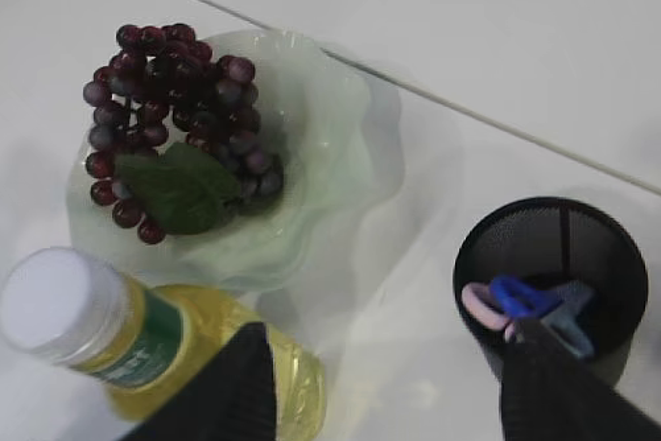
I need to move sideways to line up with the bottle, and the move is 104 millimeters to the left.
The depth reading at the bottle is 219 millimeters.
